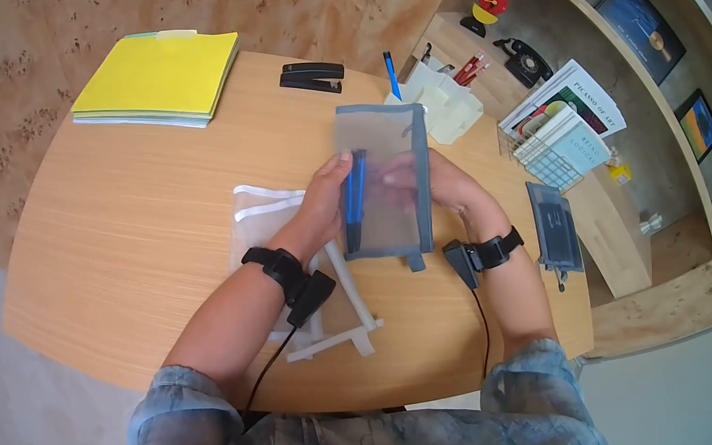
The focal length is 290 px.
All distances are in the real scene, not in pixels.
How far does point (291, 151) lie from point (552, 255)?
1.904ft

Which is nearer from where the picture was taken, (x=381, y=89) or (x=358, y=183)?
(x=358, y=183)

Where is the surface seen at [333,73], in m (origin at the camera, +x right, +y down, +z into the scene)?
(-0.040, -0.275, 0.489)

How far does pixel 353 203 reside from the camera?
1.278 ft

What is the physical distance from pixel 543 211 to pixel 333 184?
1.722 ft

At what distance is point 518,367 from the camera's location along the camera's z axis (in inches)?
10.58

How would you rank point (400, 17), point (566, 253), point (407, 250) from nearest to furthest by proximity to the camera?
point (407, 250)
point (566, 253)
point (400, 17)

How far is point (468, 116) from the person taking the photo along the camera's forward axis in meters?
0.535

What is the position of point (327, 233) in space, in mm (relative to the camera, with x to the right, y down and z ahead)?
(-36, 13, 358)

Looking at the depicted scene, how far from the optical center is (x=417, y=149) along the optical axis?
0.351 meters

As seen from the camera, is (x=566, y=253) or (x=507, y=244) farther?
(x=566, y=253)

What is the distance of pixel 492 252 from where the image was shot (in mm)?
343

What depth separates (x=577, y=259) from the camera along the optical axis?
0.561 meters

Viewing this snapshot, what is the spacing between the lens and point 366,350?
0.332 meters

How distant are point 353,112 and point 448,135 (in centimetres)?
26.4

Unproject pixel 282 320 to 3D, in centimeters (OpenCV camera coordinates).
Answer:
(-9.0, 12.0, 33.4)

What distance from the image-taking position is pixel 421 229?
368 mm

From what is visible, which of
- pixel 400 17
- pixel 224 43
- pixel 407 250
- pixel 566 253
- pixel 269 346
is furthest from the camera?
pixel 400 17

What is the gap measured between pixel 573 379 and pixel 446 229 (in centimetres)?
29.9

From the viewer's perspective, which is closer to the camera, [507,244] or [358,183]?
[507,244]

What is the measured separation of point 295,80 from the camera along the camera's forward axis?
493mm

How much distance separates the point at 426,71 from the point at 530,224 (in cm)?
39.7

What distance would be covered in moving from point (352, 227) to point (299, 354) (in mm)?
180
